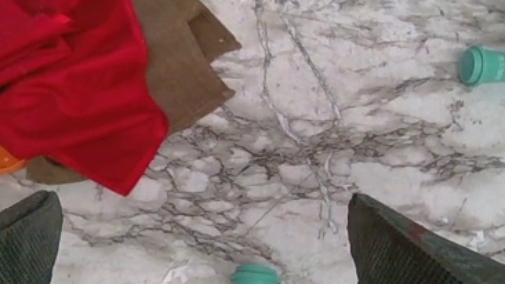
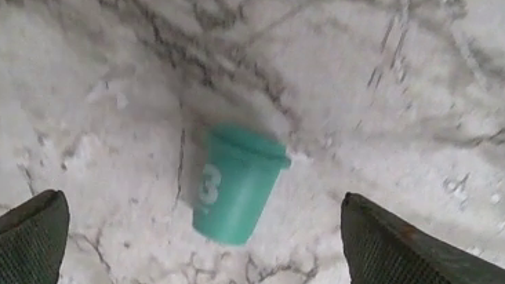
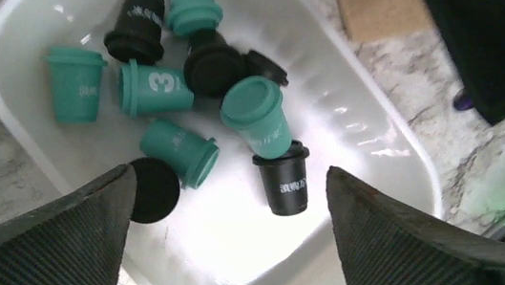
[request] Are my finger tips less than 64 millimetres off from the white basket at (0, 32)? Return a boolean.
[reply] False
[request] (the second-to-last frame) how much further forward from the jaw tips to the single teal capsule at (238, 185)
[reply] Around 34 millimetres
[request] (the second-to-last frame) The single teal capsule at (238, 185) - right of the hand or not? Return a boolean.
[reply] True
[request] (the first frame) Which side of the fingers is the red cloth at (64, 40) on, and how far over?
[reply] Left 129 millimetres
